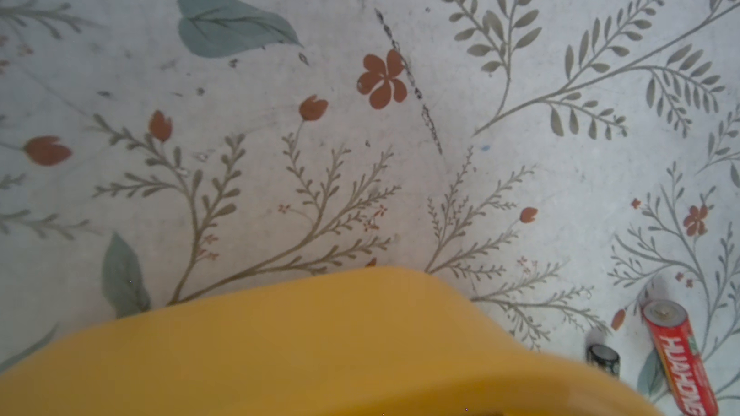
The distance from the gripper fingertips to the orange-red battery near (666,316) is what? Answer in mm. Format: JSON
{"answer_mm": 114}
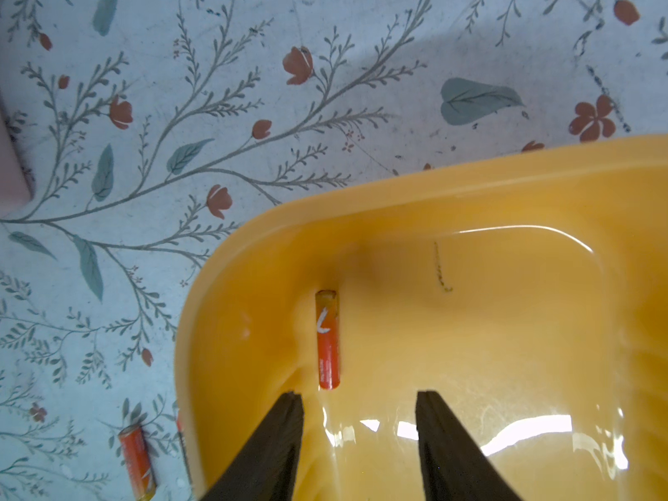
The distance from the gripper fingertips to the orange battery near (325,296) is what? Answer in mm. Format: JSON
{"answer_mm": 49}
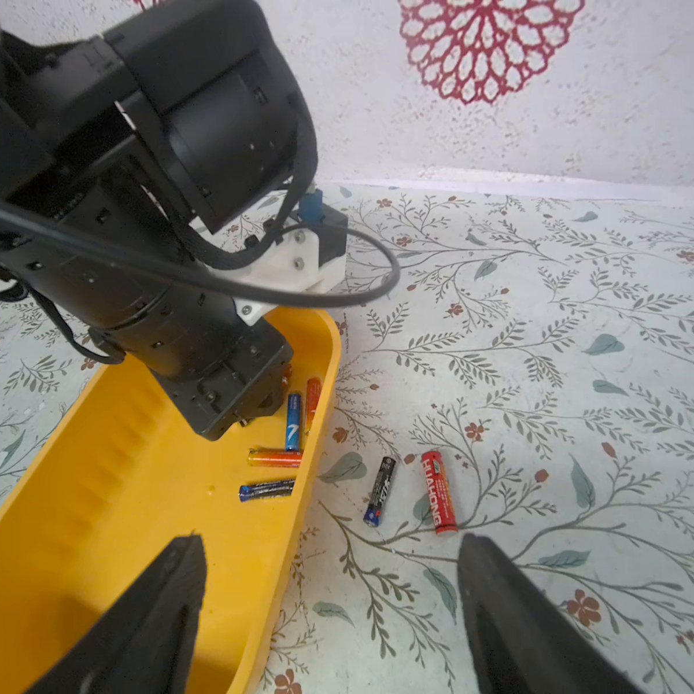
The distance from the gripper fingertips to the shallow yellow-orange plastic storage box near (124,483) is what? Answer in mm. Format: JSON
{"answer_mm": 244}
